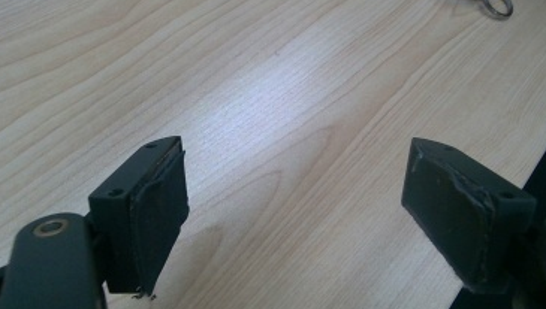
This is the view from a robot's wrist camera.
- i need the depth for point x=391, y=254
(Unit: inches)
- 6.0 inches
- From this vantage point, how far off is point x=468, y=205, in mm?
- 78 millimetres
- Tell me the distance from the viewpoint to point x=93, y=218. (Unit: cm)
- 7.1 centimetres
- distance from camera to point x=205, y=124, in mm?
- 163 millimetres
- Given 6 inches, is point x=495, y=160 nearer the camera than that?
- Nope
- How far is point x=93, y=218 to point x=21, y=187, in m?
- 0.094 metres
